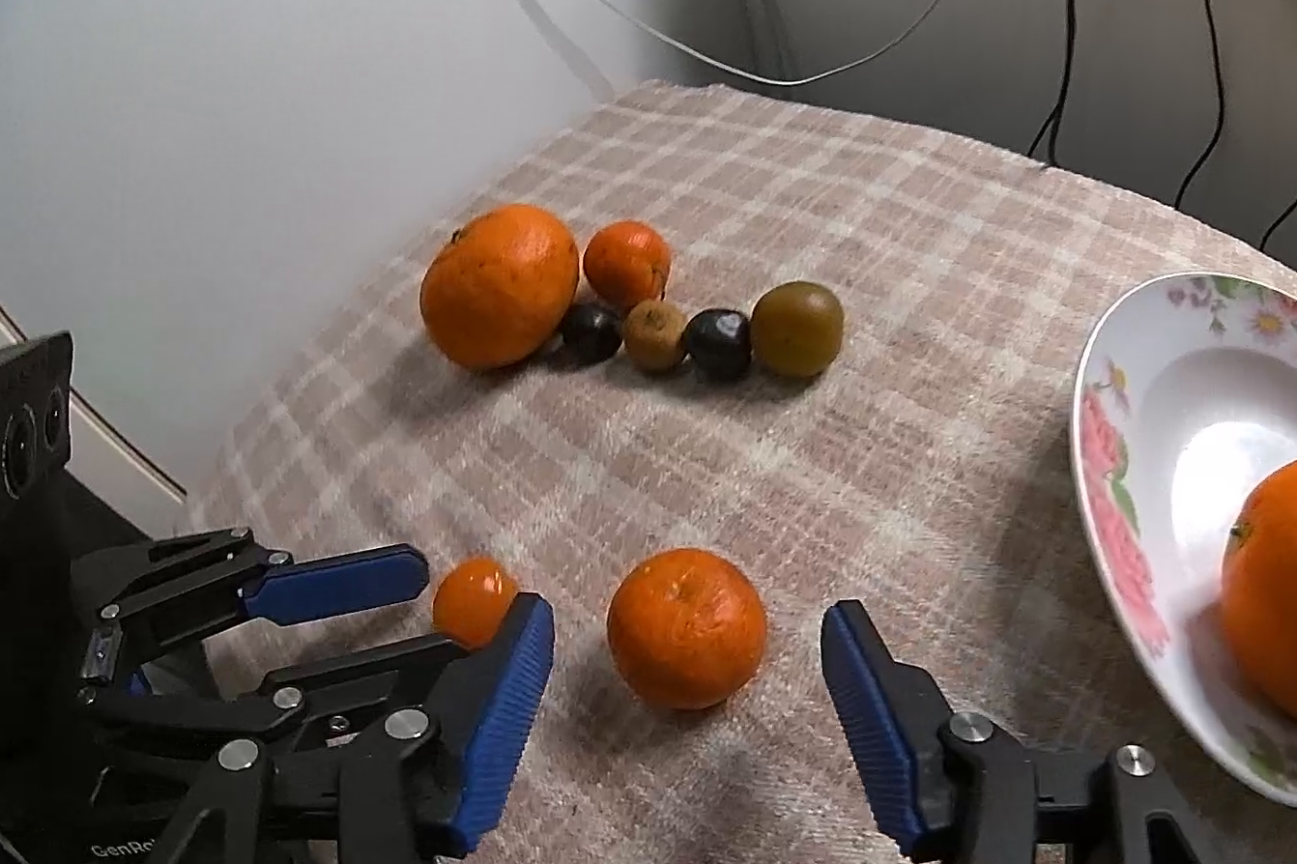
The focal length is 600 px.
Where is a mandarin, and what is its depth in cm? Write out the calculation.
Pixel: (685, 627)
Edge pixels: (634, 568), (738, 691)
Apparent size = sqrt((738 - 634)**2 + (691 - 568)**2) = 161 px
Real size ~ 3.8 cm
Depth = focal length * real size / apparent size = 600 * 3.8 / 161 = 14.2 cm
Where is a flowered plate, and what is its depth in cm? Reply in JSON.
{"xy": [1118, 468], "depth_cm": 13.1}
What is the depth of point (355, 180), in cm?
31.3
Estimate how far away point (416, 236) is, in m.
0.36
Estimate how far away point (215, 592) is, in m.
0.13
